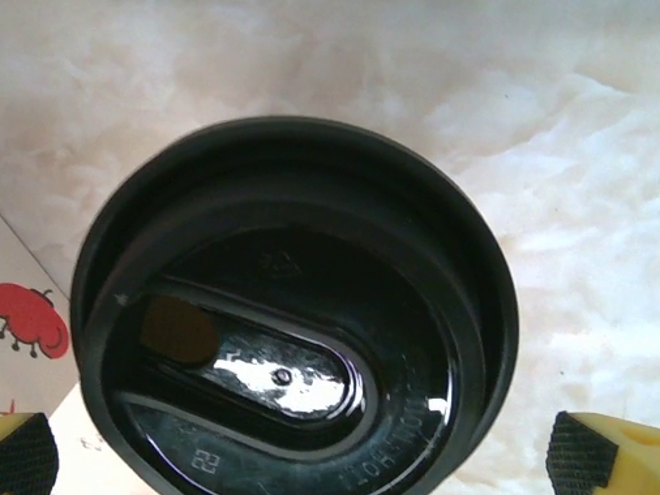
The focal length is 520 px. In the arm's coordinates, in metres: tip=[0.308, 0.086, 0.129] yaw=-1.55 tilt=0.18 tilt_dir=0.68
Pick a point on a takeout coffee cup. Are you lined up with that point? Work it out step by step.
Takeout coffee cup: at (294, 325)
Spot straight below the gripper: (312, 383)
Gap right in the picture ≈ -0.004 m
Gap up in the picture ≈ 0.016 m
Picture right, in the arm's axes = (cos(yaw), sin(yaw)) = (cos(-1.55), sin(-1.55)) = (0.021, -1.000)
Picture up, in the arm's axes = (-sin(yaw), cos(yaw)) = (1.000, 0.021)
Move = gap right × picture right + gap up × picture up = -0.004 × (0.021, -1.000) + 0.016 × (1.000, 0.021) = (0.016, 0.004) m
New position = tip + move = (0.308, 0.086) + (0.016, 0.004) = (0.324, 0.090) m
Distance to move = √(0.016² + 0.004²) = 0.016 m
Lined up (within 0.02 m)? 0.016 < 0.02, so yes
